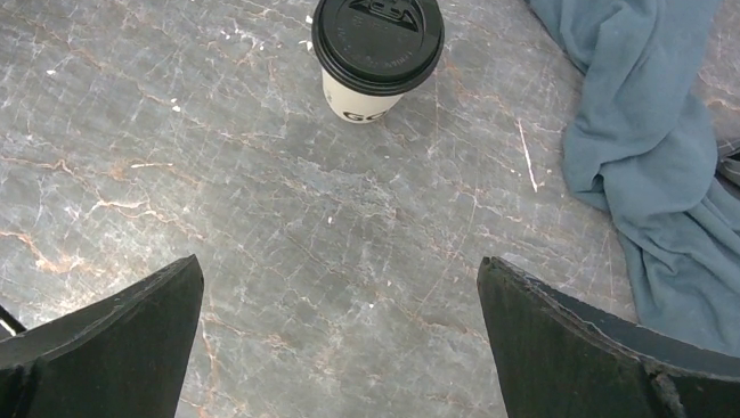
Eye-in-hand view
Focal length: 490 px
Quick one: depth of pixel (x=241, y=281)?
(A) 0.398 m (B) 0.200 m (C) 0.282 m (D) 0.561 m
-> A
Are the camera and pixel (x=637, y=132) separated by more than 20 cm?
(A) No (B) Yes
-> B
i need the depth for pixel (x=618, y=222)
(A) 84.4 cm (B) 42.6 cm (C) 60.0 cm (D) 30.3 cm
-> B
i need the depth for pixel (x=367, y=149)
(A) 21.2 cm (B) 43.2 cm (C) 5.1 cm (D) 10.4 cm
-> B
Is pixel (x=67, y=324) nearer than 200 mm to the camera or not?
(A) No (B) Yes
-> B
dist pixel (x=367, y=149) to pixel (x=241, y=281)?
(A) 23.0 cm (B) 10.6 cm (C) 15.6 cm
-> C
